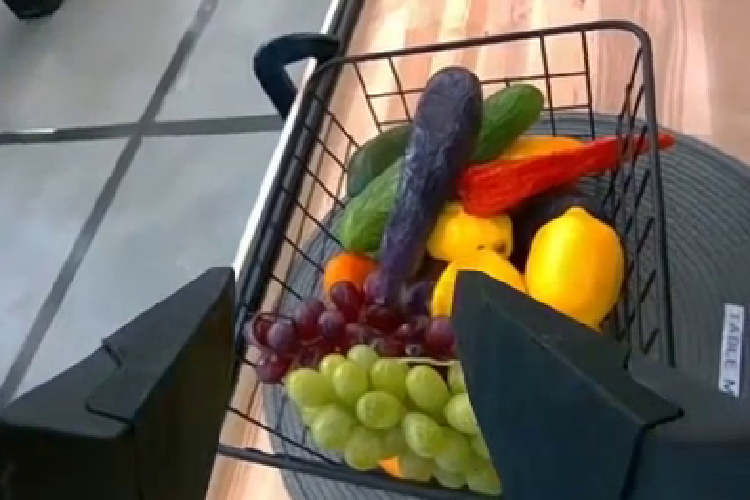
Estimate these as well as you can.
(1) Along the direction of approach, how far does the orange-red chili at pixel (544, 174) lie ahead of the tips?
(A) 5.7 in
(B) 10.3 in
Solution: B
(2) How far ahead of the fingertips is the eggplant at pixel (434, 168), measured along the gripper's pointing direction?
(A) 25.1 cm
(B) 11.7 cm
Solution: A
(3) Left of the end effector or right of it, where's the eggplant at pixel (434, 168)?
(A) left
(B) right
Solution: B
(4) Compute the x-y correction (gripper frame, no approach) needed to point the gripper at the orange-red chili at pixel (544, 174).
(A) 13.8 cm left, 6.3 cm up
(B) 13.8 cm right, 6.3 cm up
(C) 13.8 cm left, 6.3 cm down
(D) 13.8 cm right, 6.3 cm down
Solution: D
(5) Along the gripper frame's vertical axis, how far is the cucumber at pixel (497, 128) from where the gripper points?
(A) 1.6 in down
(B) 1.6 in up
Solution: A
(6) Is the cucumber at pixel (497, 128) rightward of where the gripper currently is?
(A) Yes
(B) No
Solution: A
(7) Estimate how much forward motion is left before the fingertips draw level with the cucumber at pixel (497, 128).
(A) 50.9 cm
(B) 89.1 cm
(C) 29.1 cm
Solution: C
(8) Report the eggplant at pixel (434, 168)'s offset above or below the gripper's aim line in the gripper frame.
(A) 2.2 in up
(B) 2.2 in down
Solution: B
